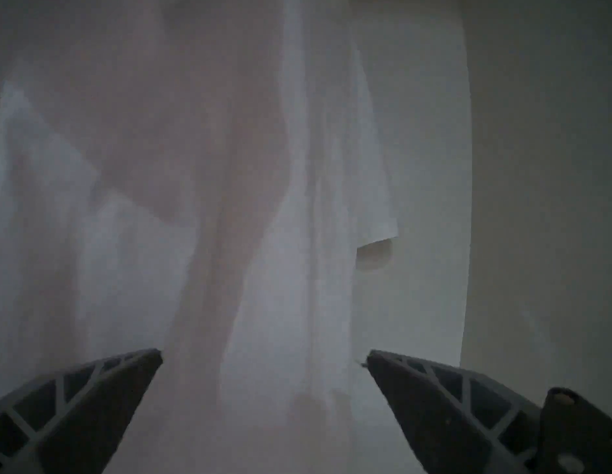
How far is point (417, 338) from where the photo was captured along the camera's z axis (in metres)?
0.49

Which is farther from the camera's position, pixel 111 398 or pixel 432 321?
pixel 432 321

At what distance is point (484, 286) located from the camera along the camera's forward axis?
44.0 centimetres

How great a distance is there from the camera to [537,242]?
1.109 feet

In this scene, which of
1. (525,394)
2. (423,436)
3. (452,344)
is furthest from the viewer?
(452,344)

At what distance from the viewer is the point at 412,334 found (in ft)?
1.60

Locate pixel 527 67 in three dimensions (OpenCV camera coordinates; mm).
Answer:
(261, -200, 347)

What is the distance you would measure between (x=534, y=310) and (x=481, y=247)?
0.14 meters

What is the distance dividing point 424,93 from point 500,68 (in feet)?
0.38

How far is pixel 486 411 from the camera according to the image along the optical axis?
0.07 m

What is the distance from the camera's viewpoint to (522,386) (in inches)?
13.10

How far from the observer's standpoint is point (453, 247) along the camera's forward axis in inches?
19.17

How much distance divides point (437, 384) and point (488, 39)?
526 millimetres

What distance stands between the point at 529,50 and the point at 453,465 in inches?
17.48

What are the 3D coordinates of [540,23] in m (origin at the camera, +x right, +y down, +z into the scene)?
(0.262, -0.238, 0.308)

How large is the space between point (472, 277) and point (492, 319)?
0.07 m

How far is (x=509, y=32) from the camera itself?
37.4 cm

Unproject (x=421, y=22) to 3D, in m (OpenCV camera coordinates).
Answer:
(0.190, -0.346, 0.497)

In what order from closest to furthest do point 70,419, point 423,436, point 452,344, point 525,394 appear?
point 70,419 < point 423,436 < point 525,394 < point 452,344

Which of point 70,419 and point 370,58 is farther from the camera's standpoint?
point 370,58

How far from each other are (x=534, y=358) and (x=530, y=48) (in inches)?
13.68

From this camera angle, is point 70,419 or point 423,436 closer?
point 70,419

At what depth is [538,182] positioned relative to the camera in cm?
34.0
